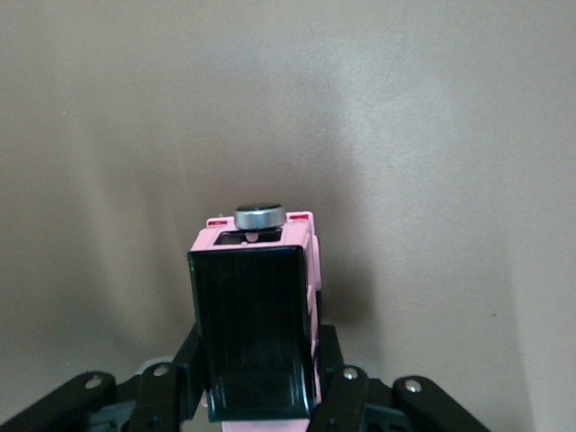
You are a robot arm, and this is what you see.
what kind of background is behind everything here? a plain, slightly shiny greyish-beige surface
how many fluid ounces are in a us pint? 16 fluid ounces
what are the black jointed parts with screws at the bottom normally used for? they look like parts of a gripper, which is used for grabbing and holding things.
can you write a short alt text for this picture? a pink device with a glossy dark front and a silver knob on top, between black gripper parts, against a plain greyish surface.
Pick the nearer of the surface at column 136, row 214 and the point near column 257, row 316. The point near column 257, row 316.
